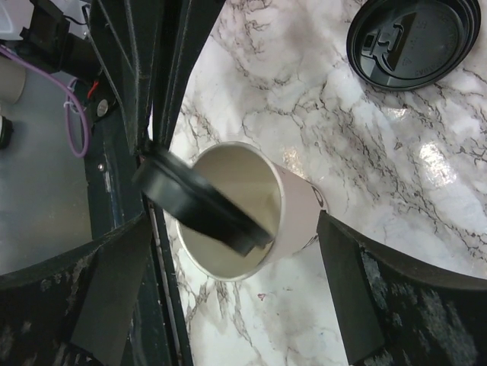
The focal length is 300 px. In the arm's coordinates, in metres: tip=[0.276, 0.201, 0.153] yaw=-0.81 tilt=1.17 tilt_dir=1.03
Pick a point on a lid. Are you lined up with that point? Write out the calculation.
Lid: at (176, 188)
Spot straight below the gripper: (233, 224)
Gap right in the picture: about -0.007 m
Gap up in the picture: about 0.014 m
Picture right, in the arm's axes = (cos(yaw), sin(yaw)) = (cos(-0.81), sin(-0.81)) = (0.689, -0.724)
Picture up, in the arm's axes = (-sin(yaw), cos(yaw)) = (0.724, 0.689)
Move = gap right * picture right + gap up * picture up = -0.007 * (0.689, -0.724) + 0.014 * (0.724, 0.689) = (0.005, 0.015) m
Target = tip + move = (0.276, 0.201) + (0.005, 0.015) = (0.281, 0.216) m
Distance to move = sqrt(0.005^2 + 0.015^2) = 0.016 m
Lined up (within 0.02 m)? 0.016 < 0.02, so yes
